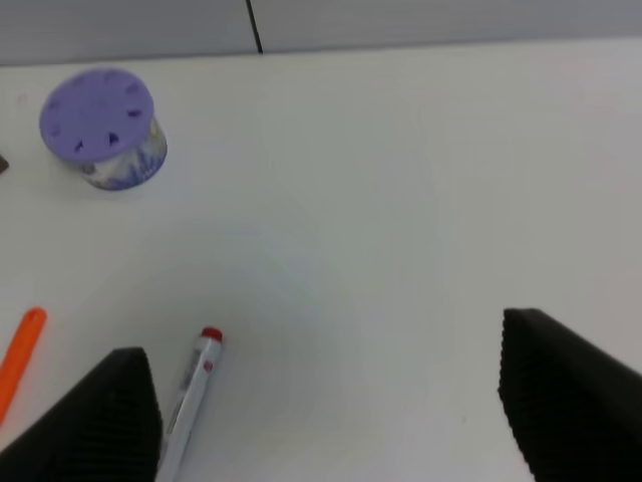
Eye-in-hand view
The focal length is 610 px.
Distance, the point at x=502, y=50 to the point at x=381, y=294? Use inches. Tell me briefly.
Best guess: 8.9 in.
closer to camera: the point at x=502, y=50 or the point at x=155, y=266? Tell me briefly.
The point at x=155, y=266, I think.
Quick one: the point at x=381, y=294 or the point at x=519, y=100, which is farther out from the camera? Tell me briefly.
That's the point at x=519, y=100.
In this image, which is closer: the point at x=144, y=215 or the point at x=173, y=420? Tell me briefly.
That's the point at x=173, y=420.
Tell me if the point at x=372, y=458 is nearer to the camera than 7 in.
No.
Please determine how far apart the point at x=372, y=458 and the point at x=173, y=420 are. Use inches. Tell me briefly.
It comes to 4.6 in.
